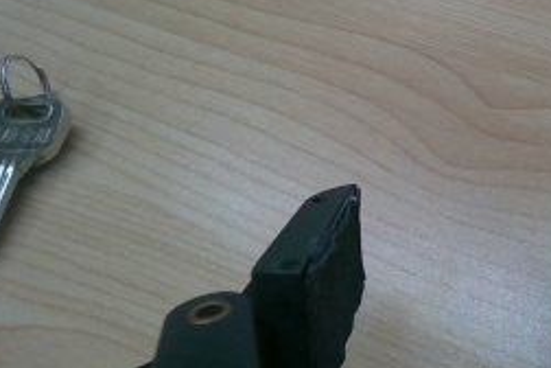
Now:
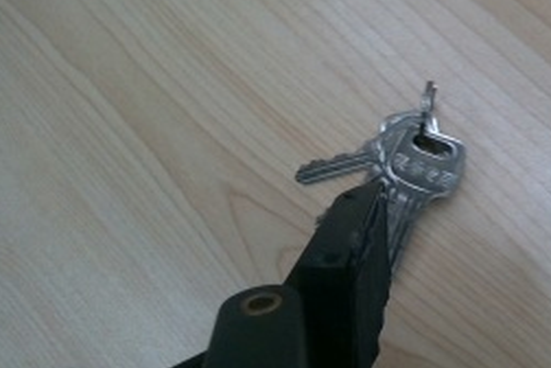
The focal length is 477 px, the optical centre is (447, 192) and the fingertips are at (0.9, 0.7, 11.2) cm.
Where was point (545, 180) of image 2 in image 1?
[170, 119]
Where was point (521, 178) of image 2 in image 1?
[146, 125]
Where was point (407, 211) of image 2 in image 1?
[8, 179]
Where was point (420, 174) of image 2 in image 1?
[14, 138]
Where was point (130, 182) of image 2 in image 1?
out of view
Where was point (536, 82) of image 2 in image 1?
[157, 47]
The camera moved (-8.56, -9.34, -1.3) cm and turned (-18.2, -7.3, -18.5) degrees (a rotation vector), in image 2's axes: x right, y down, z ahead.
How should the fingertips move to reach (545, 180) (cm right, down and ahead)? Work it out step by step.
In image 1: (170, 119)
Lens distortion: small
Corrected for the turn = (170, 119) rotated by (18.2, 7.3, 18.5) degrees = (279, -122)
Parallax in y = -122 - 180 = -302 px
Pixels from centre = -122 - 192 = -314 px
Depth = (focal length * move down - pixels from centre * move ahead) / parallax = (477 * (-9.34) - (-314) * (-1.3)) / (-302) = (-4455.18 - 408.2) / (-302) = -4863.38 / (-302) = 16.1 cm
Right of the camera = (x - centre x) * depth / focal length = (545 - 447) * 16.1 / 477 = 3.3 cm
Down from the camera = (y - centre y) * depth / focal length = (180 - 192) * 16.1 / 477 = -0.4 cm
Offset = (right, down, depth) - fingertips = (3.3, -0.4, 16.1) - (0.9, 0.7, 11.2) = (2.4, -1.1, 4.9) cm
Is that point where the fingertips would close? no
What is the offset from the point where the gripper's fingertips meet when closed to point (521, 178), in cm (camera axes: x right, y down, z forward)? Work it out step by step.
In image 1: (146, 125)
Lens distortion: small
Corrected for the turn = (146, 125) rotated by (18.2, 7.3, 18.5) degrees = (255, -122)
Parallax in y = -122 - 178 = -300 px
Pixels from centre = -122 - 192 = -314 px
Depth = (focal length * move down - pixels from centre * move ahead) / parallax = (477 * (-9.34) - (-314) * (-1.3)) / (-300) = (-4455.18 - 408.2) / (-300) = -4863.38 / (-300) = 16.2 cm
Right of the camera = (x - centre x) * depth / focal length = (521 - 447) * 16.2 / 477 = 2.5 cm
Down from the camera = (y - centre y) * depth / focal length = (178 - 192) * 16.2 / 477 = -0.5 cm
Offset = (right, down, depth) - fingertips = (2.5, -0.5, 16.2) - (0.9, 0.7, 11.2) = (1.6, -1.2, 5.0) cm
Is that point where the fingertips would close? no
